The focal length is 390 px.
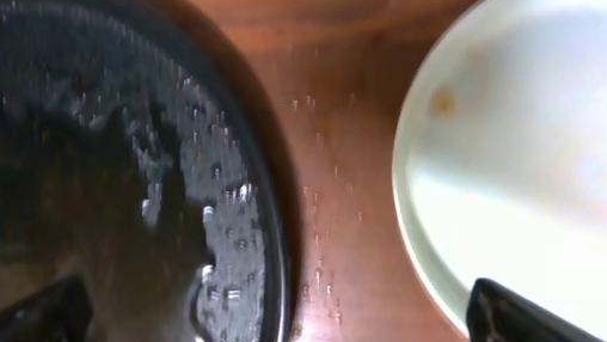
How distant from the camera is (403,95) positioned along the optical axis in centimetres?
20.6

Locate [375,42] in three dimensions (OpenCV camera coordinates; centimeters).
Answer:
(3.8, -6.8, 20.8)

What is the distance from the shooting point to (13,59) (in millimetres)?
230

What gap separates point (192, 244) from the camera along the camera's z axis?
0.215 m

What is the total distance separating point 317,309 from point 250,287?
0.038 metres

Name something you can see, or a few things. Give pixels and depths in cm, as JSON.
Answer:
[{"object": "pale plate", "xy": [564, 159], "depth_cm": 19.3}]

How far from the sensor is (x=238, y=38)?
216 mm

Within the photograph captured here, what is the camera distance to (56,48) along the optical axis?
227 mm

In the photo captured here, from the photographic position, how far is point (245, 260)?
0.692ft

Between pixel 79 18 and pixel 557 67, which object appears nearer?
pixel 557 67

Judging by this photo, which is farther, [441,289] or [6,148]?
[6,148]

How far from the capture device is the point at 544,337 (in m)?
0.073

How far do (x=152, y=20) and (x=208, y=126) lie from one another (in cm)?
6.8

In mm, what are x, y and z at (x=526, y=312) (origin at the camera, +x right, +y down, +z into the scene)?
(44, 28, 79)

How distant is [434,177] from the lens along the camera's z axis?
19.6cm

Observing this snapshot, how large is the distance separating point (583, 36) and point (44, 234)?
0.309 meters

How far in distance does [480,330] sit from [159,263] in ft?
0.578

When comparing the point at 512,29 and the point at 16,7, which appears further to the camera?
the point at 16,7
